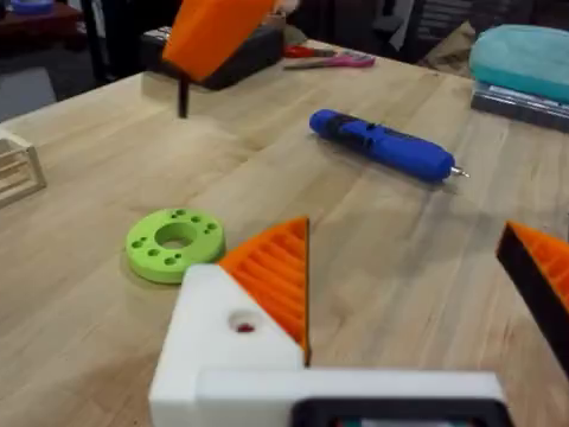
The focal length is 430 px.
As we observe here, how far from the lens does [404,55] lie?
1.87 metres

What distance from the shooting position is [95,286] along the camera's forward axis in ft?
1.23

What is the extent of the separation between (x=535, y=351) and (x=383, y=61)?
28.75 inches

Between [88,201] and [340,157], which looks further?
[340,157]

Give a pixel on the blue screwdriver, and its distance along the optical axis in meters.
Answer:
[382,140], 0.550 meters

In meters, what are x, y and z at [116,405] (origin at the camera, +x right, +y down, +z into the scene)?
(-0.112, 0.128, 0.292)

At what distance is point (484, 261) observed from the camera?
1.423 ft

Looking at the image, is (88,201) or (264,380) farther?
(88,201)

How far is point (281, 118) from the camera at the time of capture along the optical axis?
0.67 metres

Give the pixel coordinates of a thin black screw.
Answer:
[183,97]

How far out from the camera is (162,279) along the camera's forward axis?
0.37m

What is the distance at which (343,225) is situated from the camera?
0.46 metres

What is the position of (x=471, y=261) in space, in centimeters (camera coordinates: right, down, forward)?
(19.1, 4.9, 43.2)

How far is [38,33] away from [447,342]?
1555mm

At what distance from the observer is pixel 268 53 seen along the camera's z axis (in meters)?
0.83

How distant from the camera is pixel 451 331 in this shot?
35.8 centimetres

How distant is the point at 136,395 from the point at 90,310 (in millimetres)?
91

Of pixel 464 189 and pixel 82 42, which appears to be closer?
pixel 464 189

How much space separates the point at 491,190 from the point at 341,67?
1.477 ft
